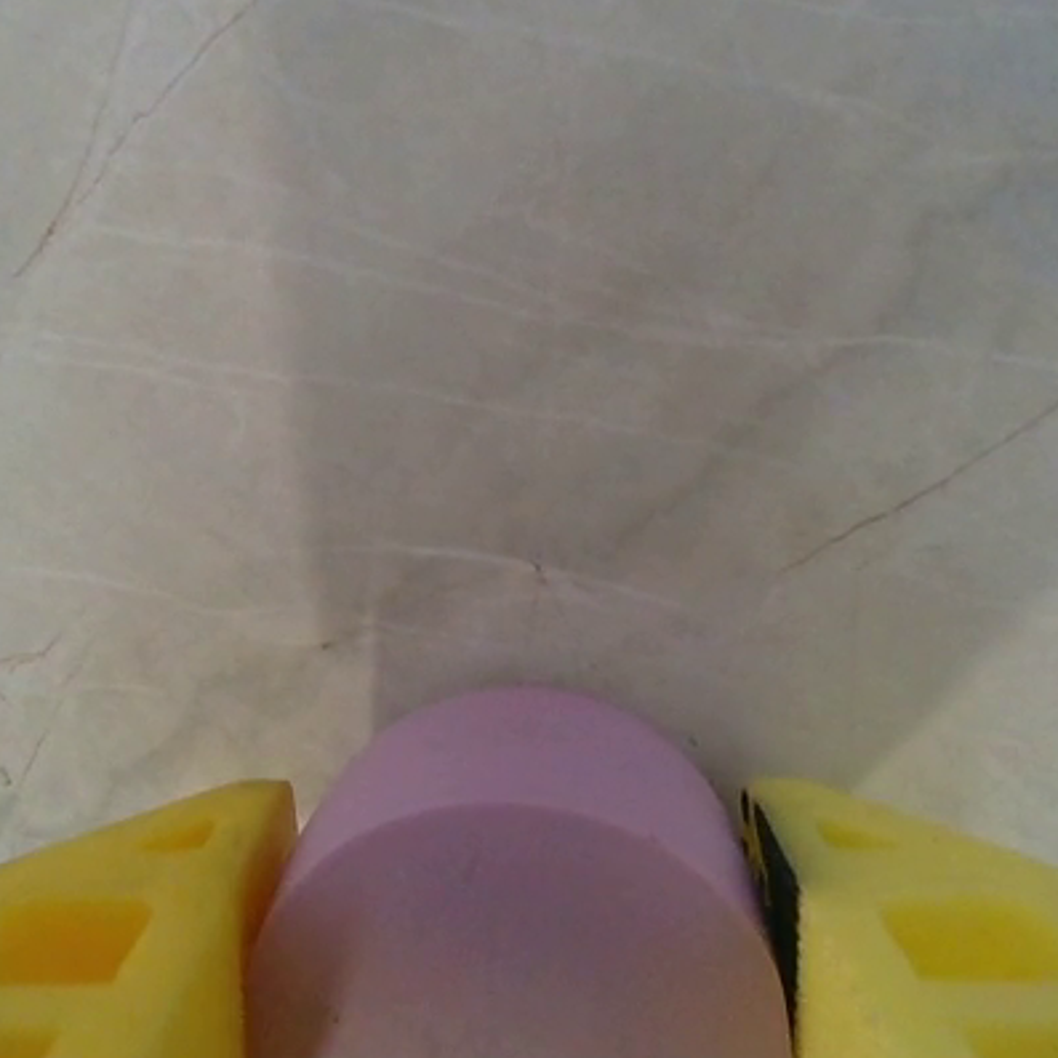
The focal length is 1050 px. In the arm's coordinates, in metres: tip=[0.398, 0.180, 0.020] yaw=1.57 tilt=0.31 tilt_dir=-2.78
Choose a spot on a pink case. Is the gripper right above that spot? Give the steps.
Pink case: at (510, 891)
Where the gripper would land: (513, 835)
Offset right in the image ≈ 0.002 m
Offset up in the image ≈ 0.008 m (measured parallel to the ground, though from here the point appears below the landing spot)
Image right, in the arm's axes = (cos(yaw), sin(yaw)) = (cos(1.57), sin(1.57)) = (0.001, 1.000)
Image up, in the arm's axes = (-sin(yaw), cos(yaw)) = (-1.000, 0.001)
Move = offset right × image right + offset up × image up = 0.002 × (0.001, 1.000) + 0.008 × (-1.000, 0.001) = (-0.008, 0.002) m
Target = tip + move = (0.398, 0.180) + (-0.008, 0.002) = (0.390, 0.182) m
Length of the move = √((-0.008)² + 0.002²) = 0.008 m
Lined up (within 0.02 m)? 0.008 < 0.02, so yes
